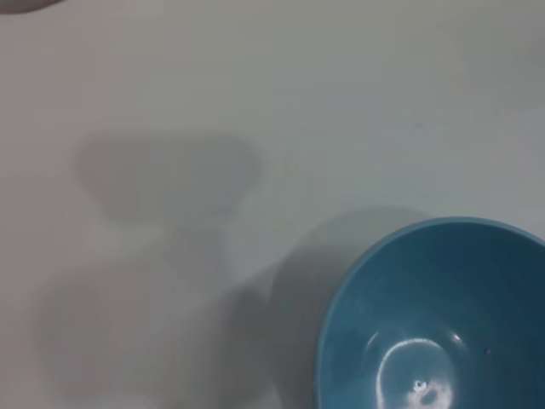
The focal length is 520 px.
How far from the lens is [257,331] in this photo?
27.9 centimetres

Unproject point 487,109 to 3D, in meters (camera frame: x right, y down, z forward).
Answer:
(0.145, -0.064, 0.345)

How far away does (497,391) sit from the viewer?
26.6 cm

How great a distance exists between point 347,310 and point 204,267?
3.20 inches

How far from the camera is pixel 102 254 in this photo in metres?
0.281

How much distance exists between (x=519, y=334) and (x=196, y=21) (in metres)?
0.262

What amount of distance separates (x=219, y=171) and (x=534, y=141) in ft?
0.678

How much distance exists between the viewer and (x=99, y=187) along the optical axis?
293 millimetres

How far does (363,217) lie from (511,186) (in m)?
0.100

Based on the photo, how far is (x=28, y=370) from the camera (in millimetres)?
258

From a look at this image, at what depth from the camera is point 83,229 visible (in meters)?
0.284

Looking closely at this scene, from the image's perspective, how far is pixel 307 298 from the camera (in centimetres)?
28.8

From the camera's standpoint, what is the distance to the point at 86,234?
0.930 ft

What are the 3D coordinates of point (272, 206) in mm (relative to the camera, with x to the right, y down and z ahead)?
(4, 0, 303)

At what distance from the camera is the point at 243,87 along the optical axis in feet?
1.070

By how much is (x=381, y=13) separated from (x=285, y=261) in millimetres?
189

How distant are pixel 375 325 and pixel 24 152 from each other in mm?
215

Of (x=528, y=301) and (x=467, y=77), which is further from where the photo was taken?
(x=467, y=77)

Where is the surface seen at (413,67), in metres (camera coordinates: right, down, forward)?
(0.097, -0.093, 0.348)

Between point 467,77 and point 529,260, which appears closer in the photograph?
point 529,260
